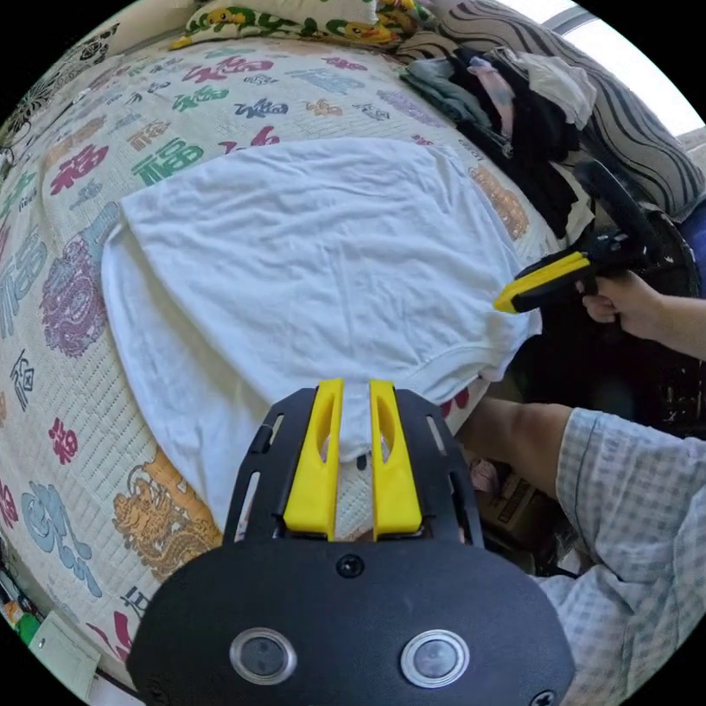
Query: Estimate the distance from the camera to point x=238, y=172. I need it in cm.
Result: 24.5 centimeters
Query: how far away is point x=238, y=172 from point x=155, y=287
I need it in cm.
Result: 17.6 centimeters
Query: What's the depth of point x=155, y=287 in this frame, in cm?
Result: 21.2 centimeters
Query: Need depth of point x=205, y=531 from the camera. I need it in cm.
Result: 19.3 centimeters
